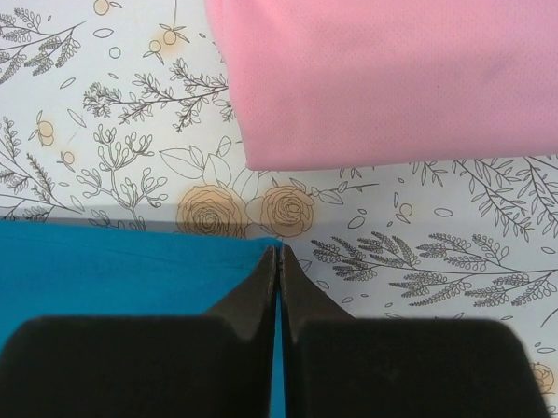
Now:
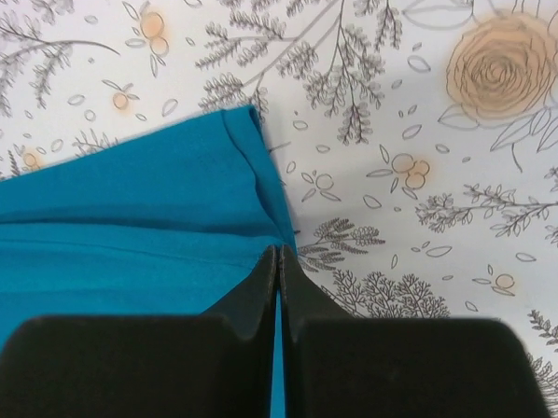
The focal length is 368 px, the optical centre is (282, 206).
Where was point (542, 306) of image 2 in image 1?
out of view
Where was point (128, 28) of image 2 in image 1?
hidden
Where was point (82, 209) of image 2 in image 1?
out of view
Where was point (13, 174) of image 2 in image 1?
hidden
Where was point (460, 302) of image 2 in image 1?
out of view
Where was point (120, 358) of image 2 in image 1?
on the gripper
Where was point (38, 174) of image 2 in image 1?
hidden
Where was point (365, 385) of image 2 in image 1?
on the gripper
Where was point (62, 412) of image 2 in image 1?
on the gripper
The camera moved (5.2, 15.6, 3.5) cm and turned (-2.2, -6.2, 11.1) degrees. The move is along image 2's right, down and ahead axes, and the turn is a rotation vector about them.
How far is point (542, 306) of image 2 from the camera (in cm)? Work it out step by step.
Same point in image 1: out of view, so can't triangulate
Depth: about 16.5 cm
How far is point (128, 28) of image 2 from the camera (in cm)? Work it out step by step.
Same point in image 1: hidden, so can't triangulate
Depth: about 18.1 cm
